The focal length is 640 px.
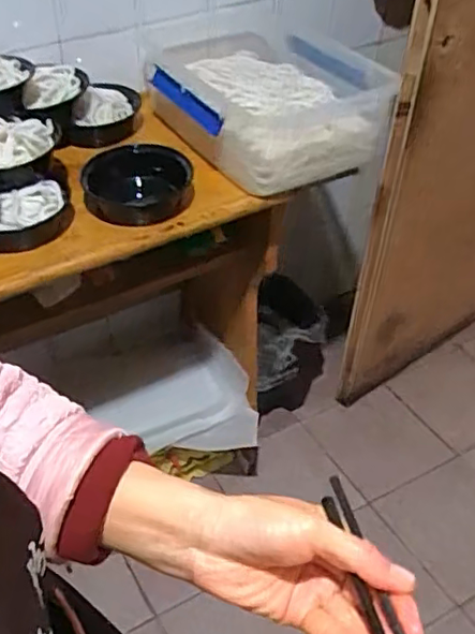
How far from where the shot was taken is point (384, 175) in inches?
60.18

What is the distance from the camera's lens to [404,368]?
205.0 cm

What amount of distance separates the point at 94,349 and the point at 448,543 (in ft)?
3.40

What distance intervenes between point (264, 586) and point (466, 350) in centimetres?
188.5

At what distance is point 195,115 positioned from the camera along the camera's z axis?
3.358 feet

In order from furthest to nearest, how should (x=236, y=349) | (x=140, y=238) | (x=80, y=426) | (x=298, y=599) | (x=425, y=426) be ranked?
(x=425, y=426)
(x=236, y=349)
(x=140, y=238)
(x=80, y=426)
(x=298, y=599)

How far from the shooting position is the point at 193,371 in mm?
1575

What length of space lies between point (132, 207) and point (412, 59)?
59.1 centimetres

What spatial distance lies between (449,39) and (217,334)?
2.477 feet

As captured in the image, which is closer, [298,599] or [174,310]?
[298,599]

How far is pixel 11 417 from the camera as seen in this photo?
0.42 m

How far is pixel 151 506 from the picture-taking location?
0.39 metres

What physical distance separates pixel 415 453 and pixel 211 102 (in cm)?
118.6

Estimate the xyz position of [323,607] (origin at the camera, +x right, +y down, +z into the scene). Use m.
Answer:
(0.050, 0.172, 0.377)

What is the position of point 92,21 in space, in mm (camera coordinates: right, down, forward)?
(-275, -553, 1223)

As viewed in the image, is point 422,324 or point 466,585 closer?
point 466,585

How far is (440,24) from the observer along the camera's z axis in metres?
1.19

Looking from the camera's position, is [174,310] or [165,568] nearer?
[165,568]

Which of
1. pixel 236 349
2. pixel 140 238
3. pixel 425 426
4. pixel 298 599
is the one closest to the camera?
pixel 298 599

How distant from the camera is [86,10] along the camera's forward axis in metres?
1.20

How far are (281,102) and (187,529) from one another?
34.15 inches

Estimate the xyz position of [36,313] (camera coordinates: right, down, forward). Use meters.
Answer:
(-0.369, -0.006, 1.153)

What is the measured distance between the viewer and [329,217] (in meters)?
1.77
